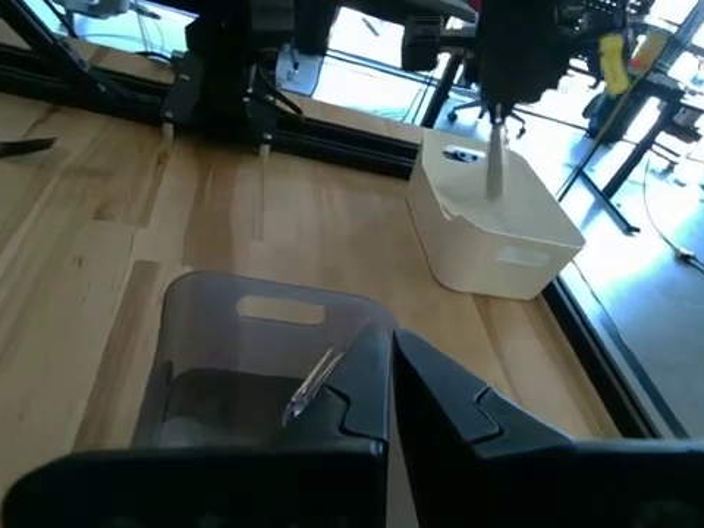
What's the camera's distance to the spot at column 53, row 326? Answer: Approx. 313 millimetres.
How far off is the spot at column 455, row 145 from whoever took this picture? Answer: Approx. 581 millimetres.
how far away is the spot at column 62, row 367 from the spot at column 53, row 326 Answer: Approx. 35 millimetres.
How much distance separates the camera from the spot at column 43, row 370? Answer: Approx. 288 millimetres.
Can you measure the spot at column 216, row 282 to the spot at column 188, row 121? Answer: Approx. 311 millimetres.
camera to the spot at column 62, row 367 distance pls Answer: Approx. 293 millimetres.
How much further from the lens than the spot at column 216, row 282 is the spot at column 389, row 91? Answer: Approx. 3005 millimetres.
